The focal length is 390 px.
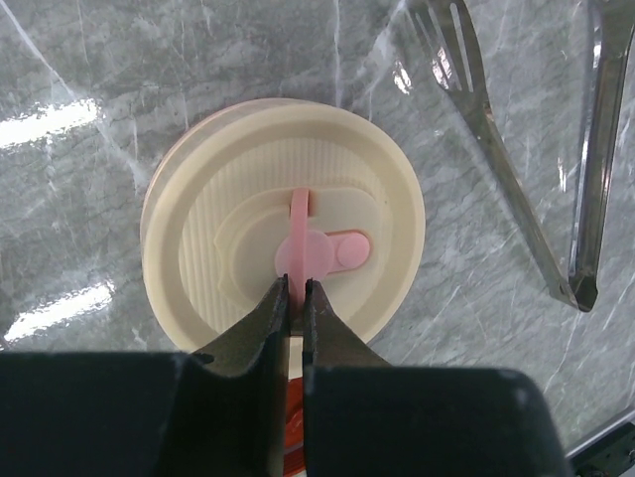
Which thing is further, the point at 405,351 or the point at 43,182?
the point at 405,351

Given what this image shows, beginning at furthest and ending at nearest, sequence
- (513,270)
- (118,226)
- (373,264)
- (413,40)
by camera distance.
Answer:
1. (513,270)
2. (413,40)
3. (118,226)
4. (373,264)

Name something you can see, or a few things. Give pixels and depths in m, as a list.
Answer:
- lunch box (219,200): 0.138 m

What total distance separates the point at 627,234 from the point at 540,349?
0.407 feet

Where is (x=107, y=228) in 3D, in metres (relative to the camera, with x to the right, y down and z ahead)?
(-0.100, -0.006, 0.186)

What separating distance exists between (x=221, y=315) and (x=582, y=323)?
345mm

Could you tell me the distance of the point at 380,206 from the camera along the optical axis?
0.518ft

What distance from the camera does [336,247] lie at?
15.4 centimetres

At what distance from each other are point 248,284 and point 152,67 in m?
0.107

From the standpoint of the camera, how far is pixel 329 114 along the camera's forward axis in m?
0.135

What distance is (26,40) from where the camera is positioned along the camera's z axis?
15.3cm

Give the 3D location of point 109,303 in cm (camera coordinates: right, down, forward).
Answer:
(-10.6, 3.2, 19.7)

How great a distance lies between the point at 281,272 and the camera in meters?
0.149

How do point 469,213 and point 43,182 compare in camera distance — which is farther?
point 469,213

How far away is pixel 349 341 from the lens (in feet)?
0.282

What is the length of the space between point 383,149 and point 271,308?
0.247 feet

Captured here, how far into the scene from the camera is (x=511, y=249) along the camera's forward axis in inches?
11.29

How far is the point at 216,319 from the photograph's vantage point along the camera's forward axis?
156 millimetres
